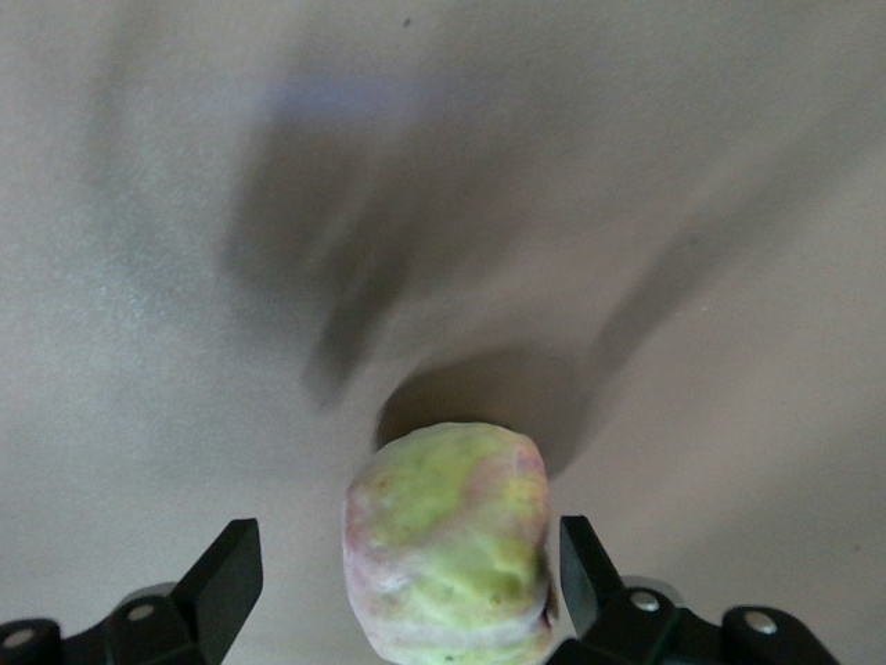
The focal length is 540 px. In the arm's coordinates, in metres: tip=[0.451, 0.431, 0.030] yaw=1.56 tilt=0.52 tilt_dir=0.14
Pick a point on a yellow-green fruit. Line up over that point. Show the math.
Yellow-green fruit: pixel (450, 547)
Where the gripper would land: (411, 529)
Offset right in the image ≈ 0.010 m
Offset up in the image ≈ 0.018 m (measured in the arm's xy plane; from this camera angle, the point appears below the landing spot)
Image right, in the arm's axes = (cos(yaw), sin(yaw)) = (cos(1.56), sin(1.56)) = (0.011, 1.000)
Image up, in the arm's axes = (-sin(yaw), cos(yaw)) = (-1.000, 0.011)
Move = offset right × image right + offset up × image up = 0.010 × (0.011, 1.000) + 0.018 × (-1.000, 0.011) = (-0.018, 0.010) m
Goal = tip + move = (0.451, 0.431) + (-0.018, 0.010) = (0.433, 0.441) m
Distance to move = √((-0.018)² + 0.010²) = 0.021 m
Already lined up (within 0.02 m)? 0.021 ≥ 0.02, so no
